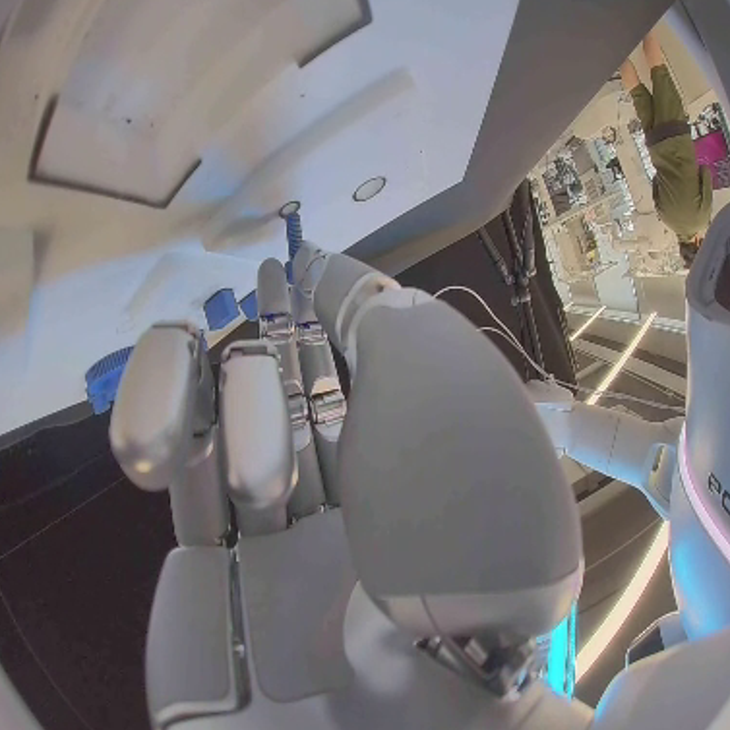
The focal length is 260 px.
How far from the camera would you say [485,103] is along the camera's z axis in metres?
0.109

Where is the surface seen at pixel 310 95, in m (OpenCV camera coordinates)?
(-0.018, -0.068, 0.065)

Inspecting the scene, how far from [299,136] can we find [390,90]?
38mm

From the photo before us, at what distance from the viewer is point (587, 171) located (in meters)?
2.057

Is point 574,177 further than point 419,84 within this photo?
Yes

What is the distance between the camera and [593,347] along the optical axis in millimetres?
3278

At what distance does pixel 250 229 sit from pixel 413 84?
3.73 inches

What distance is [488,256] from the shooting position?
0.629 m

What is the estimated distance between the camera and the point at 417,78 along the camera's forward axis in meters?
0.077

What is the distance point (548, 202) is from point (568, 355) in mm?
2370

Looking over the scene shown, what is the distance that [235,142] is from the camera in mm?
67

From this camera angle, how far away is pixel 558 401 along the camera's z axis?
38.9 centimetres

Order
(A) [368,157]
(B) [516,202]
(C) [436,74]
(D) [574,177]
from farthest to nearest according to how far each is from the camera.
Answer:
1. (D) [574,177]
2. (B) [516,202]
3. (A) [368,157]
4. (C) [436,74]

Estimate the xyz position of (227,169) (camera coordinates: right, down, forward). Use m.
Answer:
(-0.050, -0.056, 0.076)

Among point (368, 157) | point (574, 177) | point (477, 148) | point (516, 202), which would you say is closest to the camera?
point (368, 157)

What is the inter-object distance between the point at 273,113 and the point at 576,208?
380.4 cm

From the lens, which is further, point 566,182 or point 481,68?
point 566,182

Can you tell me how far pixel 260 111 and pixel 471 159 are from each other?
0.597 feet

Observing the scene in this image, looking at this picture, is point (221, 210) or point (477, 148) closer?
point (221, 210)

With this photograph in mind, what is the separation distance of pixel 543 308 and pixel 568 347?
273 millimetres

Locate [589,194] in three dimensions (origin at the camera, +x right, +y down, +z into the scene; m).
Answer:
(2.698, -1.611, 2.161)

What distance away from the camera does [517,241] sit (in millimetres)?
615

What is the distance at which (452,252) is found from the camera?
0.637 meters
